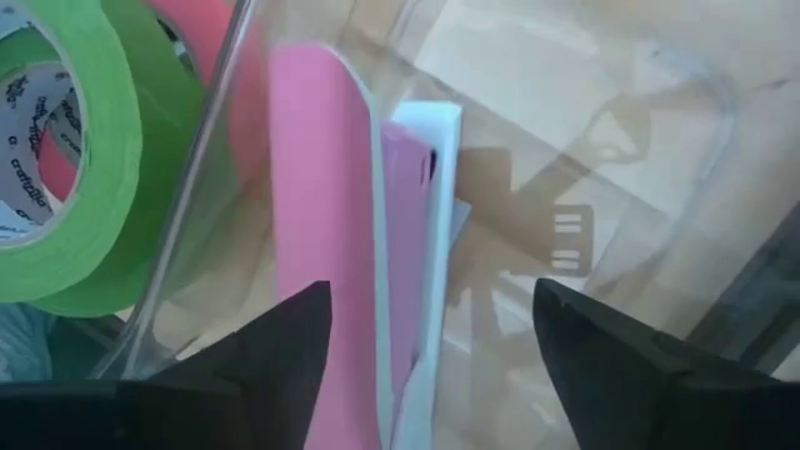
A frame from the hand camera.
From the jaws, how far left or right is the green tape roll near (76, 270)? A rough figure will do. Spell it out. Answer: twelve centimetres to the left
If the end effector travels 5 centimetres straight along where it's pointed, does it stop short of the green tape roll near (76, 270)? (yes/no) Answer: no
